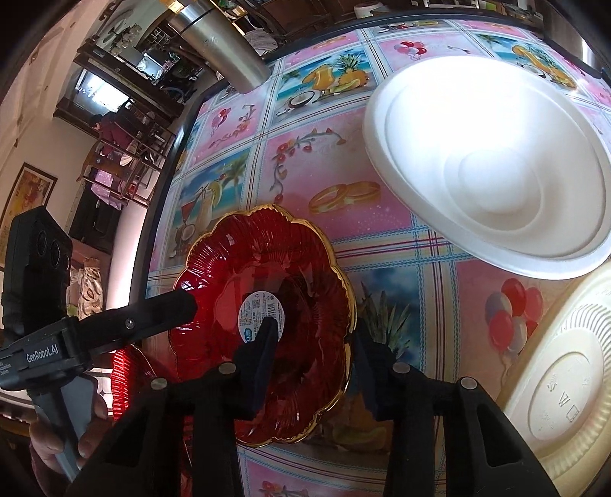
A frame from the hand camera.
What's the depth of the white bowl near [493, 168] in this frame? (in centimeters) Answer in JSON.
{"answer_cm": 11.0}
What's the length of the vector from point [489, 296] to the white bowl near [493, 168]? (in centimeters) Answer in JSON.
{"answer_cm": 8.3}
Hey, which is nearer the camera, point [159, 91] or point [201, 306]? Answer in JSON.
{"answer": "point [201, 306]"}
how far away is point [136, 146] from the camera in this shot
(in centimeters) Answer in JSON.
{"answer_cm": 189.3}
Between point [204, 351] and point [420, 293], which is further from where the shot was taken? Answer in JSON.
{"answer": "point [204, 351]"}
